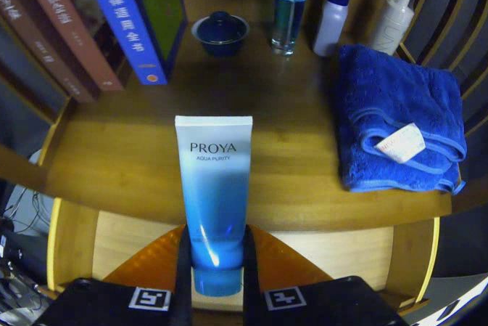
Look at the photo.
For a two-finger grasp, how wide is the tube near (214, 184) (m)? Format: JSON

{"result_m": 0.030}

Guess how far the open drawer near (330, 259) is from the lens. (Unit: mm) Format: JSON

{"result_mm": 262}

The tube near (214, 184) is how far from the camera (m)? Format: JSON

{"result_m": 0.106}

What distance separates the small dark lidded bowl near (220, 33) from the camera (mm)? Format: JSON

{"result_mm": 283}

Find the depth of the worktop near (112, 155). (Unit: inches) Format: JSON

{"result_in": 10.5}

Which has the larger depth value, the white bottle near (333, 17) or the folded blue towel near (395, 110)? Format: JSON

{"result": "white bottle"}

